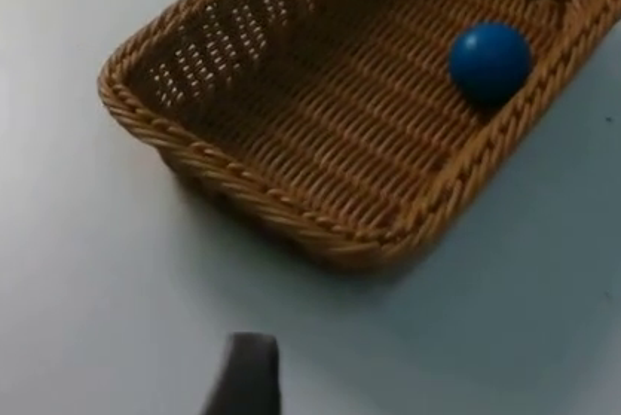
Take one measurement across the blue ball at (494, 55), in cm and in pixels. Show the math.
True size ≈ 4.2 cm
Edges: (460, 90), (517, 33)
Apparent size = sqrt((517 - 460)^2 + (90 - 33)^2) = 81 px
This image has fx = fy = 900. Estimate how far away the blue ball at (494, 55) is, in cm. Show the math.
Distance = focal length * true size / apparent size = 900 * 4.2 / 81 = 46.7 cm
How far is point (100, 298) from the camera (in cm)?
44.3
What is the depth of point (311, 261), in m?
0.456
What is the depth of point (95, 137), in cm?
51.2
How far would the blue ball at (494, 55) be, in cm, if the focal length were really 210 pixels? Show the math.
Distance = focal length * true size / apparent size = 210 * 4.2 / 81 = 10.9 cm
